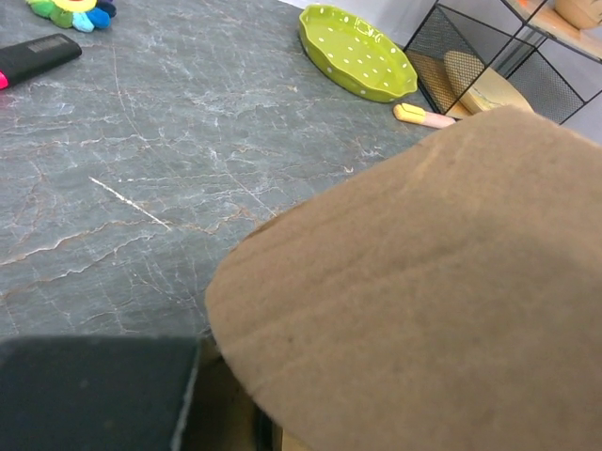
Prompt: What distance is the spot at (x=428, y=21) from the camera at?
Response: It's 0.592 m away.

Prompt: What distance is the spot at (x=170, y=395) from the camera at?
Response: It's 0.038 m away.

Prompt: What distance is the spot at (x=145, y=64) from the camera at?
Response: It's 0.347 m away.

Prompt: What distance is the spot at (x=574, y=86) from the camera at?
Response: It's 0.672 m away.

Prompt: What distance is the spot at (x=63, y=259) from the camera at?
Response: It's 0.223 m away.

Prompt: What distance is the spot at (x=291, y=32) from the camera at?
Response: It's 0.512 m away.

